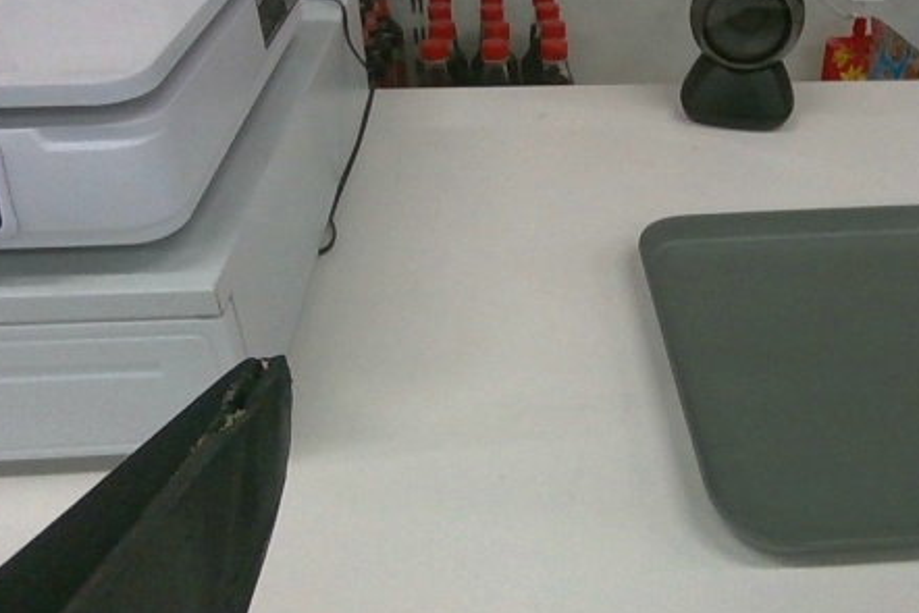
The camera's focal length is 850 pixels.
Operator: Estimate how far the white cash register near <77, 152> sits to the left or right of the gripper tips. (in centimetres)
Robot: left: 18.6
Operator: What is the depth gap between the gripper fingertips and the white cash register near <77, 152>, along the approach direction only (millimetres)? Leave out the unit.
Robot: 205
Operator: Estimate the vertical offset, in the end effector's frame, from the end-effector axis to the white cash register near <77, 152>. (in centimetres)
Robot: down: 7.7
